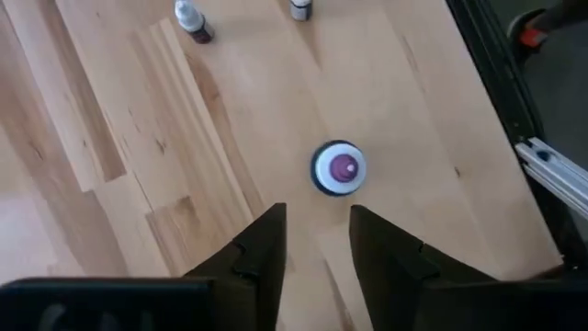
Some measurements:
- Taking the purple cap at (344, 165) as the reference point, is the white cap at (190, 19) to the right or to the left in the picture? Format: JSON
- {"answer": "left"}
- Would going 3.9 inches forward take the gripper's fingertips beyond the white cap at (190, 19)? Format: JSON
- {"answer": false}
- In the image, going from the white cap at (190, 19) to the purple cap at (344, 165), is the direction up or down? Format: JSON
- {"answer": "down"}
